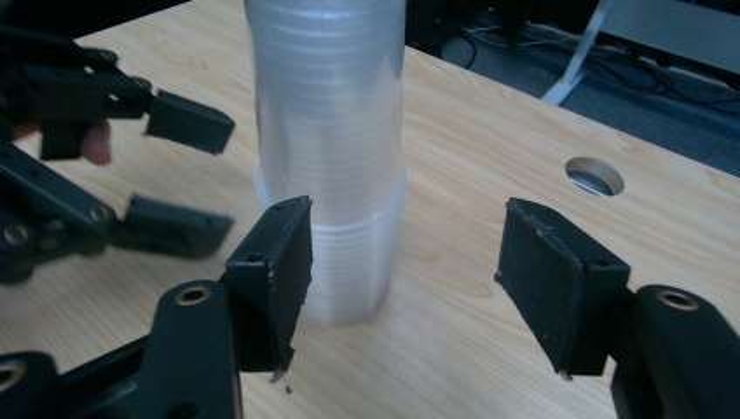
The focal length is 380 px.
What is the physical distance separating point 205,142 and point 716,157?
1731mm

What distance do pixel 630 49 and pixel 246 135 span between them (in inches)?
79.60

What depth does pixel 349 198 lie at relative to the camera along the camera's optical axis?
0.151 m

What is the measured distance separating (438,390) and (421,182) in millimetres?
162

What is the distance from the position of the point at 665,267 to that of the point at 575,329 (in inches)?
10.41

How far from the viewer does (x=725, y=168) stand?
50.85 inches

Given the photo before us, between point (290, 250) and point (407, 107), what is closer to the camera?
point (290, 250)

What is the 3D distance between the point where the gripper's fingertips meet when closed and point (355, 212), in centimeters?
4.8

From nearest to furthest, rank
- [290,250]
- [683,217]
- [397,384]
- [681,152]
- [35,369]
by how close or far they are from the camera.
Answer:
[35,369] < [290,250] < [397,384] < [683,217] < [681,152]

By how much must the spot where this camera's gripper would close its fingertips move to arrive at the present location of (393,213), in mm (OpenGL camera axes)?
(3, 7, -64)

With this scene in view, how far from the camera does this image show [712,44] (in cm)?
119.6

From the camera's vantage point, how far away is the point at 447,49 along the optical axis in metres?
1.745

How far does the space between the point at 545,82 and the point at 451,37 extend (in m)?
0.511

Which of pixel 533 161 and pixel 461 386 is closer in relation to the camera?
pixel 461 386

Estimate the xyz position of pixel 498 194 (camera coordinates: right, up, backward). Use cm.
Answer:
(10.7, 1.3, -31.1)

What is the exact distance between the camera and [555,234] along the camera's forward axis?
0.268 ft

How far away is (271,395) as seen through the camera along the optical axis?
204 millimetres

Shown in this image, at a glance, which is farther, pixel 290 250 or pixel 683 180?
pixel 683 180

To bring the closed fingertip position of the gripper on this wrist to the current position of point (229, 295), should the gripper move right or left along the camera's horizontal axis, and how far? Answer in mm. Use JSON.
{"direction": "left", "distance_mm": 35}

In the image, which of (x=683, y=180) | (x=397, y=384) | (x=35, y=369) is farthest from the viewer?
(x=683, y=180)

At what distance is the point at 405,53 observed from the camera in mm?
459

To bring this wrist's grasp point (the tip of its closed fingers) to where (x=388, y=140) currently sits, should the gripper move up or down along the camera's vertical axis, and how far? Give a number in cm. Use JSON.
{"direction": "up", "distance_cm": 3.5}

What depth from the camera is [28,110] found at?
0.501 ft

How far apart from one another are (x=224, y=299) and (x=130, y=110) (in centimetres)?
16.3

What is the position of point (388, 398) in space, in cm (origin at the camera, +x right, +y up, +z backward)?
(1.1, -10.3, -20.5)

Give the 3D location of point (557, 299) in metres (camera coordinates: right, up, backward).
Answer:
(0.039, -0.018, -0.078)

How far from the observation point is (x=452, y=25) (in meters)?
1.736
